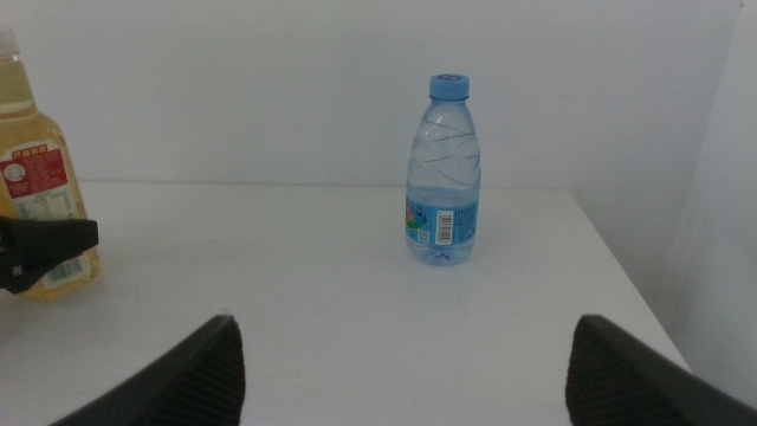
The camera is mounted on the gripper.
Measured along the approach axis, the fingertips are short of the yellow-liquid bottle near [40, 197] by 276 mm.
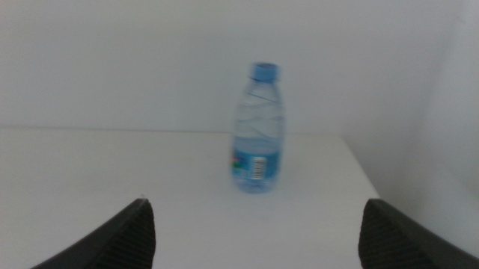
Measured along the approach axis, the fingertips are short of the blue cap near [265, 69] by 279 mm.
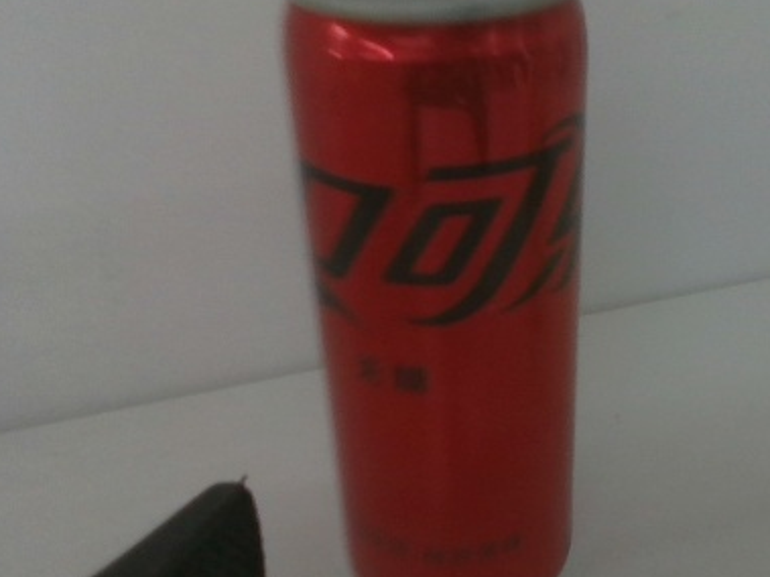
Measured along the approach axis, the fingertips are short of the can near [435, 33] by 51 mm.
